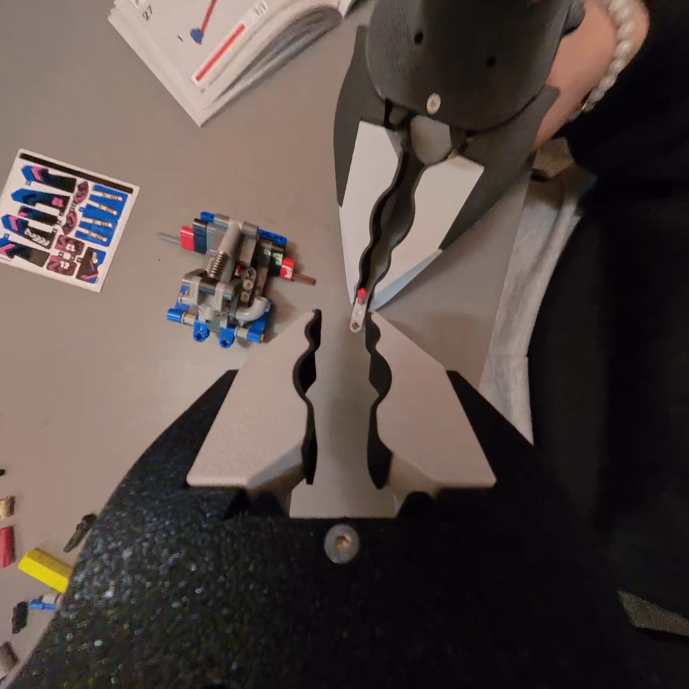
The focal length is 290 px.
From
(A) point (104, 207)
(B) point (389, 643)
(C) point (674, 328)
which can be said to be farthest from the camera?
(A) point (104, 207)

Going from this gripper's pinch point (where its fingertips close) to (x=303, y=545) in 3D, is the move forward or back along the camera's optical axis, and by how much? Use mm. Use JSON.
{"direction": "back", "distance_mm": 103}

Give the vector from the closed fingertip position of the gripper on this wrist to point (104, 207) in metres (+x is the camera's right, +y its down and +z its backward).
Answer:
(-0.168, -0.082, -0.050)

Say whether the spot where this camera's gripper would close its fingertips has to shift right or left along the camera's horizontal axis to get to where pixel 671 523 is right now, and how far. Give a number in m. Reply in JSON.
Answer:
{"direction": "right", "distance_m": 0.209}

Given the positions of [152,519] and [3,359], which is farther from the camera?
[3,359]

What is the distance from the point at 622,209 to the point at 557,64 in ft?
0.524

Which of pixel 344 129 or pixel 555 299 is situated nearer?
pixel 344 129

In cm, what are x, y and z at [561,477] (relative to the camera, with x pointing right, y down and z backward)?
(17.2, 10.6, -23.0)

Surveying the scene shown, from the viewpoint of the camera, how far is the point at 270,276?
206 mm

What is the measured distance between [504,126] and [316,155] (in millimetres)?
134

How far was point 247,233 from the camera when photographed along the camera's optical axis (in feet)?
0.554

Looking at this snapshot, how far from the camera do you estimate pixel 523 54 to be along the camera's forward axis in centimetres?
10.8

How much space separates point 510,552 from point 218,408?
0.241 feet

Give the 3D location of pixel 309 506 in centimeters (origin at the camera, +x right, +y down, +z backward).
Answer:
(-2.4, 11.1, -19.8)

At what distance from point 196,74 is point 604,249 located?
332 millimetres

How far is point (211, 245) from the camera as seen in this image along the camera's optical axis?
0.171 m

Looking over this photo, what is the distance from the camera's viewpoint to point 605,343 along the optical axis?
0.211 m

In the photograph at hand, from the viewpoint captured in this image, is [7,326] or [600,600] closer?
[600,600]

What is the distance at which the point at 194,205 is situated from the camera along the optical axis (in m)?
0.206

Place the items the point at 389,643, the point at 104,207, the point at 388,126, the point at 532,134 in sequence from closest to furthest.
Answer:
1. the point at 389,643
2. the point at 532,134
3. the point at 388,126
4. the point at 104,207

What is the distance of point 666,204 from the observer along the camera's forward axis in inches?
7.98

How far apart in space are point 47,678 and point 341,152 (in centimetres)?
18.8

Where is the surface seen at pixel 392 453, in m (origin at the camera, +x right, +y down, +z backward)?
(0.011, 0.026, -0.069)

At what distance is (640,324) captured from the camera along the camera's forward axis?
0.193 metres

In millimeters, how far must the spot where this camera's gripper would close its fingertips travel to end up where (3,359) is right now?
234

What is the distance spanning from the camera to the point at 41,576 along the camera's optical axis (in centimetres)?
18.1

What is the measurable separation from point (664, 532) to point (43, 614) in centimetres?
40.5
